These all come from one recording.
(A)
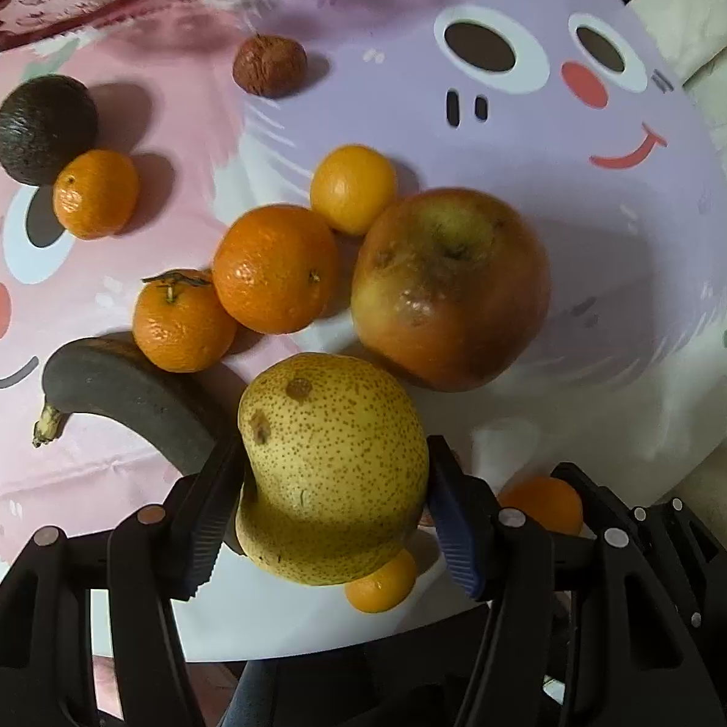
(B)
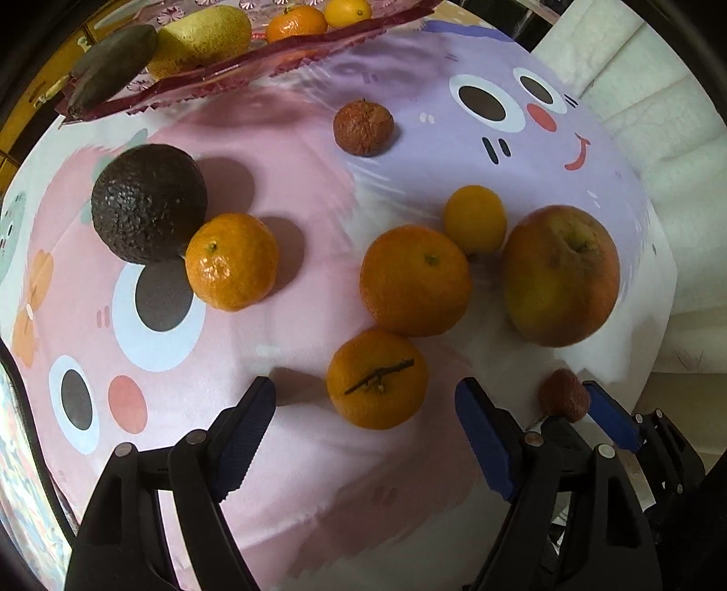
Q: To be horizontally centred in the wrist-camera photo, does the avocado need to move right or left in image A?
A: right
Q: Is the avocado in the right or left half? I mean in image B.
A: left
